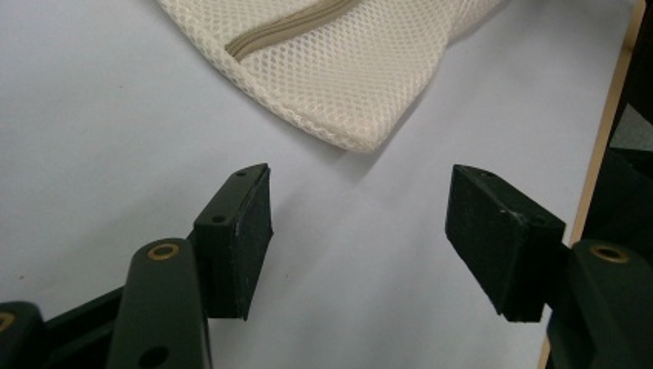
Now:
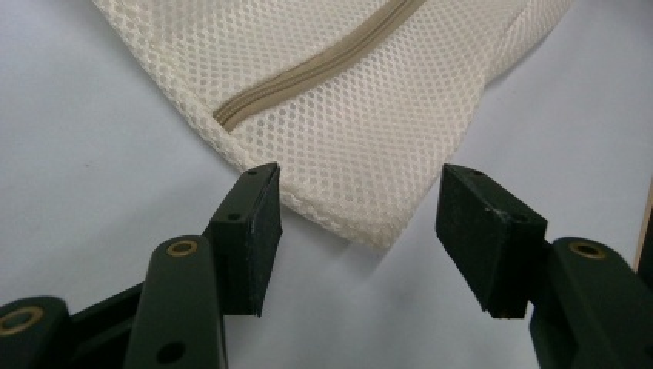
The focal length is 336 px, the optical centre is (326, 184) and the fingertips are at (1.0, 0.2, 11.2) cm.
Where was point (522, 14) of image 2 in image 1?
out of view
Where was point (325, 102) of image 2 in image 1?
[318, 44]
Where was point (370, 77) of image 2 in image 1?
[355, 27]
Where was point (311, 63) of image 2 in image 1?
[305, 12]
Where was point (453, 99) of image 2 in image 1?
[426, 42]
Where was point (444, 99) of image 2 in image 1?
[418, 43]
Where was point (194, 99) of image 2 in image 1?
[209, 35]
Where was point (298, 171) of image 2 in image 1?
[297, 93]
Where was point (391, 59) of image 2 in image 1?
[373, 13]
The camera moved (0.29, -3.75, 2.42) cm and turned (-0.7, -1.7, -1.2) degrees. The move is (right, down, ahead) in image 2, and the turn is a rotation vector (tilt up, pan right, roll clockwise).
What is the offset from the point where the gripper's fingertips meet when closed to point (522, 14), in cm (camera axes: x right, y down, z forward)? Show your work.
Match in image 1: out of view, so can't triangulate
Depth ≈ 17.8 cm
Right of the camera ≈ 10.5 cm
Down from the camera ≈ -9.2 cm
Offset = (right, down, depth) - fingertips = (10.5, -9.2, 17.8) - (1.0, 0.2, 11.2) = (9.5, -9.4, 6.6) cm
Is that point where the fingertips would close? no
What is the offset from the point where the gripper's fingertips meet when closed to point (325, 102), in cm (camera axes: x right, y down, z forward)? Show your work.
Match in image 1: (318, 44)
Lens distortion: small
Corrected for the turn = (318, 44) rotated by (0.7, 1.7, 1.2) degrees = (331, 39)
Shift in y = 39 - 102 = -63 px
Pixels from centre = 39 - 184 = -145 px
Depth = (focal length · move down - pixels from centre · move ahead) / shift = (336 · (-3.75) - (-145) · 2.42) / (-63) = (-1260 - (-350.9)) / (-63) = -909.1 / (-63) = 14.4 cm
Right of the camera = (x - centre x) · depth / focal length = (325 - 326) · 14.4 / 336 = 0.0 cm
Down from the camera = (y - centre y) · depth / focal length = (102 - 184) · 14.4 / 336 = -3.5 cm
Offset = (right, down, depth) - fingertips = (0.0, -3.5, 14.4) - (1.0, 0.2, 11.2) = (-1.0, -3.7, 3.2) cm
Is that point where the fingertips would close? no
